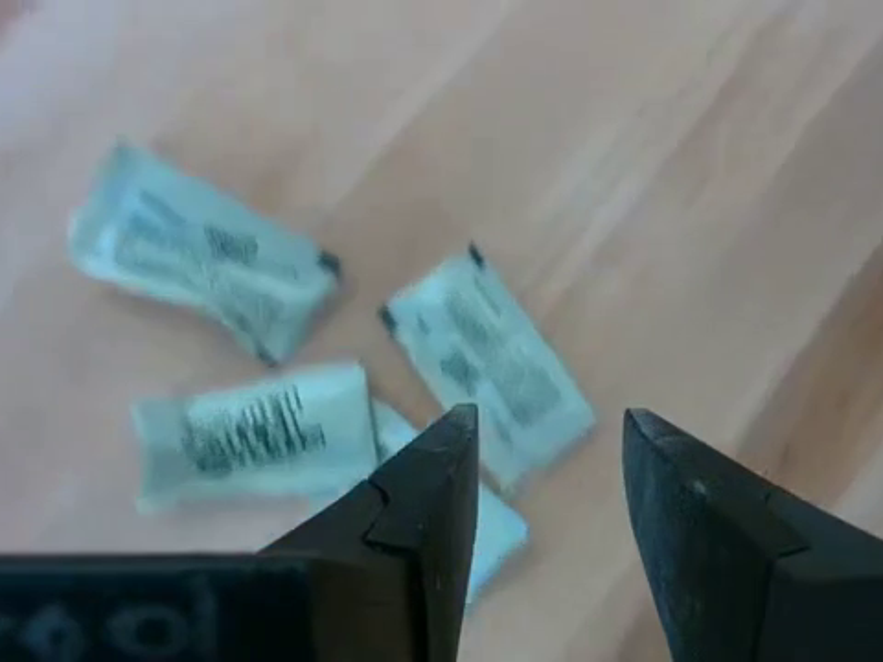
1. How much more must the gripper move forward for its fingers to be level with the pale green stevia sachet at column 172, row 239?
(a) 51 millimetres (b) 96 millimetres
(a)
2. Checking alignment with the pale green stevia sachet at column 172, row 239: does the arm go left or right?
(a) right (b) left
(b)
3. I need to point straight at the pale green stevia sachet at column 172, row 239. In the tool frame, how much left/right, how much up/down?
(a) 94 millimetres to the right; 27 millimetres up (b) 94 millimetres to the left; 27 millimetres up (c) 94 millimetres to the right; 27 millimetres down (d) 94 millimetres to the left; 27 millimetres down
(b)
